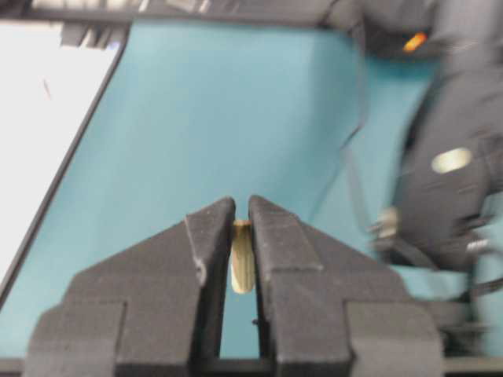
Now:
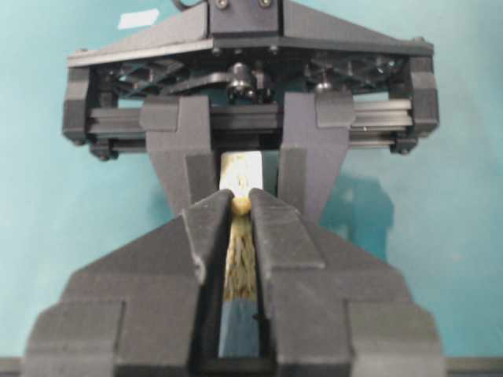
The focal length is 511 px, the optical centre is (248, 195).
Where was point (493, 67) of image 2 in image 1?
out of view
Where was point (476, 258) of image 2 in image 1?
out of view
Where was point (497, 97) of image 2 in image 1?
out of view
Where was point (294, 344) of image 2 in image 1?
on the gripper
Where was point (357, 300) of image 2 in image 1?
on the gripper
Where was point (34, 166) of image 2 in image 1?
out of view
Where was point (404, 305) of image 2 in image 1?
on the gripper
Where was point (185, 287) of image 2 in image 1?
on the gripper
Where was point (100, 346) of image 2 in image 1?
on the gripper
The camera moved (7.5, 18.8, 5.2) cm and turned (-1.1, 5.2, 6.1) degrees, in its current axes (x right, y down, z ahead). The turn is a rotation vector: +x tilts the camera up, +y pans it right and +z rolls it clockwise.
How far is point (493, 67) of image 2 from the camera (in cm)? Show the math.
In image 1: out of view, so can't triangulate
Estimated depth ≈ 29.4 cm
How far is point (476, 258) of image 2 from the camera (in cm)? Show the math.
In image 1: out of view, so can't triangulate
Estimated depth ≈ 22.7 cm
